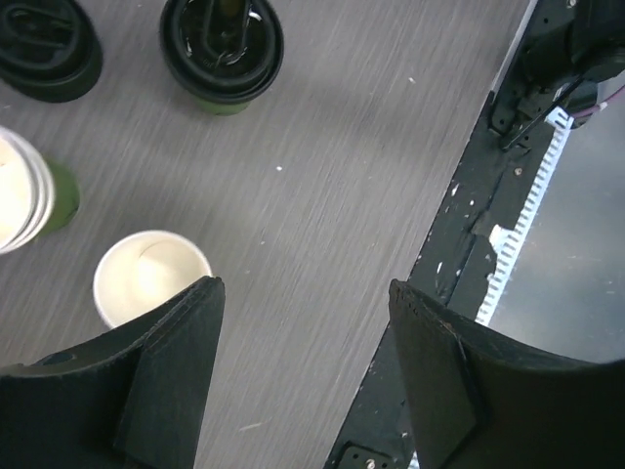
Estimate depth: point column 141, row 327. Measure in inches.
It's about 3.6 in away.
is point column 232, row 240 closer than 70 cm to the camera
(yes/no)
yes
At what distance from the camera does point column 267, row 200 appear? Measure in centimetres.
That's 40.6 cm.
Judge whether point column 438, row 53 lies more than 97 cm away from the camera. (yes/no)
no
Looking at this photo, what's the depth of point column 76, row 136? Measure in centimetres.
That's 35.9 cm.
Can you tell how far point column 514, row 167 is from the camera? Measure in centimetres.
Roughly 47.7 cm from the viewpoint.
